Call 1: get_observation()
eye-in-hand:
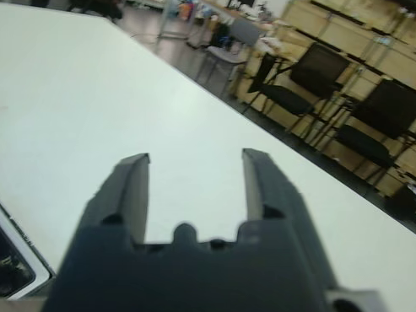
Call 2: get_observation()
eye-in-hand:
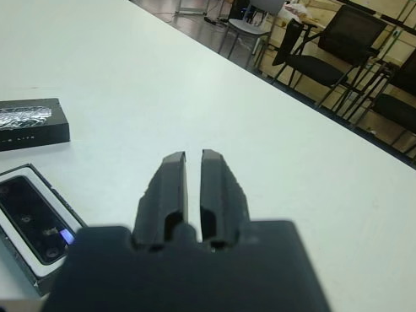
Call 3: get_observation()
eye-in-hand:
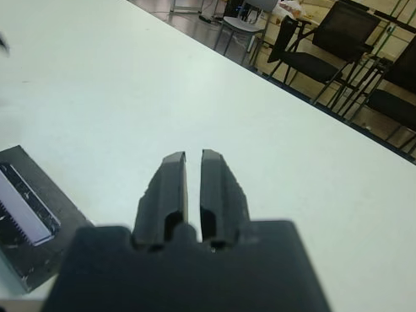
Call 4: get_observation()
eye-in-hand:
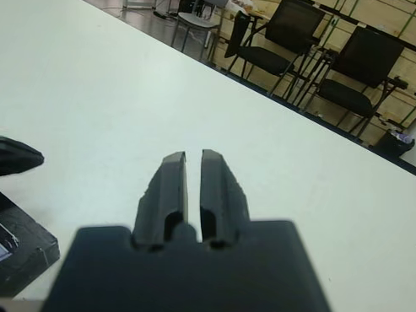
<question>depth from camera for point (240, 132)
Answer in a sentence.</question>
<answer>I'd estimate 0.42 metres.</answer>
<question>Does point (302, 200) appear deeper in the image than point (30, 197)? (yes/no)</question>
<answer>Yes</answer>
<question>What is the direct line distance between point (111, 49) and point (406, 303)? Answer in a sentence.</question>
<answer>The distance is about 0.62 metres.</answer>
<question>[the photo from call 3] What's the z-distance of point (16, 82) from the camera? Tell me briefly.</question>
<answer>Looks like 0.33 metres.</answer>
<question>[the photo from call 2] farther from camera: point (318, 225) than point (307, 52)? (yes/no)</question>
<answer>No</answer>
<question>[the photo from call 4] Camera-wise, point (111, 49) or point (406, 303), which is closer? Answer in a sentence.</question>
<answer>The closer one is point (406, 303).</answer>
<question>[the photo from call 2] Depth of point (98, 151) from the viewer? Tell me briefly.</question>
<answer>Roughly 0.28 metres.</answer>
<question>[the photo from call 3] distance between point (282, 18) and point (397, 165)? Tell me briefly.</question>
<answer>About 2.17 metres apart.</answer>
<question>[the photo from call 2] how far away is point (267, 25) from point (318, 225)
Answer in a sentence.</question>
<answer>I get 2.54 metres.</answer>
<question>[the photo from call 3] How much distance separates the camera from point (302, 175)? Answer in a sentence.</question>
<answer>Its depth is about 0.36 metres.</answer>
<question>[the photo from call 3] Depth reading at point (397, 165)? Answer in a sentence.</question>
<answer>The camera is 0.47 metres from point (397, 165).</answer>
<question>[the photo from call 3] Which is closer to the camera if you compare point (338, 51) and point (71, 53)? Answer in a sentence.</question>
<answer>That would be point (71, 53).</answer>
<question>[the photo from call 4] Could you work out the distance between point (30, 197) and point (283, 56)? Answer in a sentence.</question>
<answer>It's about 2.40 metres.</answer>
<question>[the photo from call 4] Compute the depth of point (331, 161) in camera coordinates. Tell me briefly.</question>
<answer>0.45 metres, roughly.</answer>
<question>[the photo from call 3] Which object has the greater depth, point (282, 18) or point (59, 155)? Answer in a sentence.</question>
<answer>It would be point (282, 18).</answer>
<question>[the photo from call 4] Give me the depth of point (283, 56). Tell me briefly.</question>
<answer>Close to 2.28 metres.</answer>
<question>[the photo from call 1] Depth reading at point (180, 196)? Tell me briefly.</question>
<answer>Looks like 0.33 metres.</answer>
